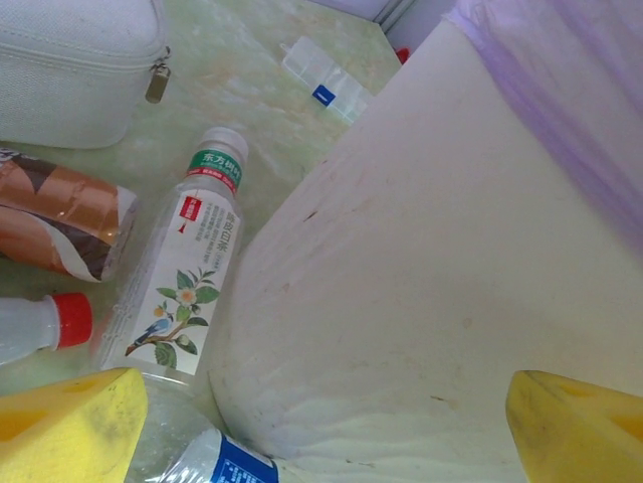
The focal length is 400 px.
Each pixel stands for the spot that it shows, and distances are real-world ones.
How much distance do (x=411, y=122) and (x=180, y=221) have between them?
165 mm

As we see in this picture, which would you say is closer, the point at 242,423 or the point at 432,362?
the point at 432,362

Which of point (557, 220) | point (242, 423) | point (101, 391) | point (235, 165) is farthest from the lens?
point (235, 165)

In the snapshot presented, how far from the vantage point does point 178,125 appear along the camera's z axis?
0.353 m

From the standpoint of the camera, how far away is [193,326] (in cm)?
22.0

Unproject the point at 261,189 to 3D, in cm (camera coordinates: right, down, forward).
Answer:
(-5.7, -4.9, 37.9)

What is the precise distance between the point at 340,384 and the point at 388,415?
2.4 cm

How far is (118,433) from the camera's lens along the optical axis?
0.277ft

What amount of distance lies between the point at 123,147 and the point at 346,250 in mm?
240

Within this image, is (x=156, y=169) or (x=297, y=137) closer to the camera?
(x=156, y=169)

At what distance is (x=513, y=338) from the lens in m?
0.108

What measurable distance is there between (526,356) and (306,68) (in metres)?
0.466

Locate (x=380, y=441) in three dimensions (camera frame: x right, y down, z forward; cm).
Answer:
(2.3, 7.8, 15.3)

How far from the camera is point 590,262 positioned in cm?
9.5

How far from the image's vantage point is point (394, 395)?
140 millimetres

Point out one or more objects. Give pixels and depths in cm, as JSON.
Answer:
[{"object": "tea bottle", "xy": [186, 287], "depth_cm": 22.9}, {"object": "bin wall", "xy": [433, 282], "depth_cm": 12.5}, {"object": "red-capped bottle", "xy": [40, 327], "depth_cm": 20.3}]

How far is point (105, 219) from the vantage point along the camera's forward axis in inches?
8.43

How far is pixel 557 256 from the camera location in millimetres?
100
